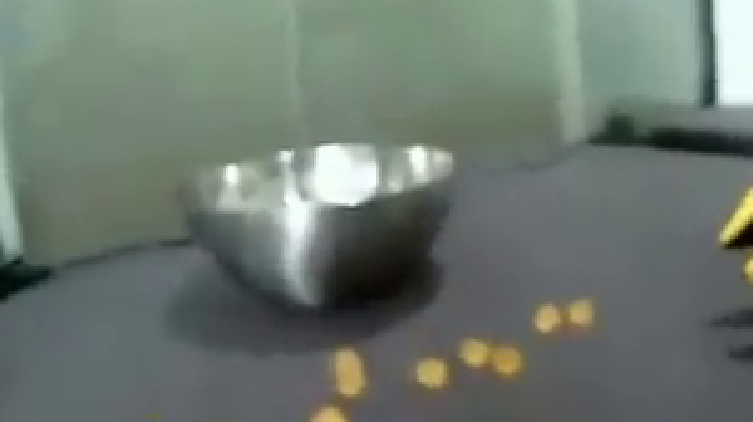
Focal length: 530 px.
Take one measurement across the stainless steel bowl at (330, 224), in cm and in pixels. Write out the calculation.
True size: about 15.8 cm
Edges: (201, 244), (447, 207)
Size in the image = sqrt((447 - 201)^2 + (244 - 207)^2) = 249 px
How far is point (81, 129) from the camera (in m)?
0.552
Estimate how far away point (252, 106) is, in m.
0.685
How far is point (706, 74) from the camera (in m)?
1.356
